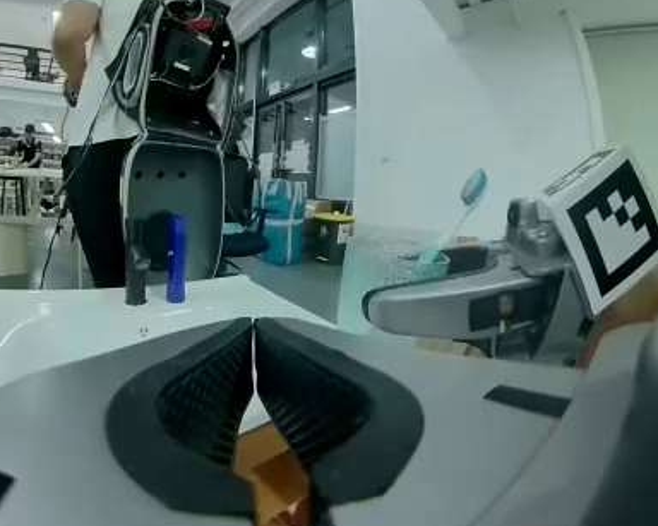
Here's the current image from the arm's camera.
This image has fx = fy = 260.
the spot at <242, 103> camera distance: 458.5 cm
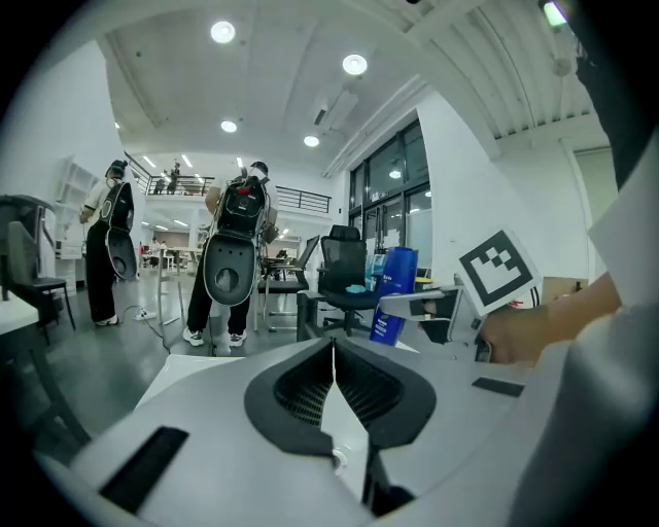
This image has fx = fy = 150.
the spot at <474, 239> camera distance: 176.6 cm
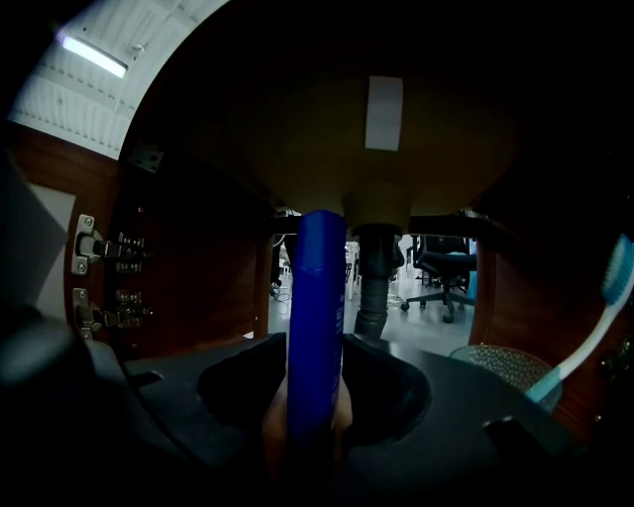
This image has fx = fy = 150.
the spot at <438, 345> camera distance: 48.9 cm
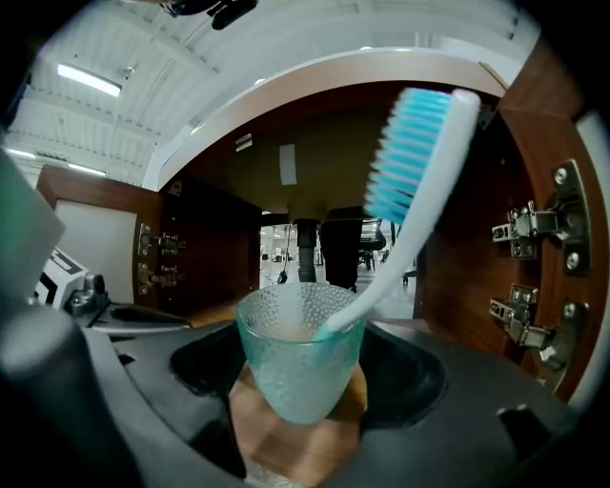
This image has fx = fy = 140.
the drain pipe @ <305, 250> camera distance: 27.6 cm
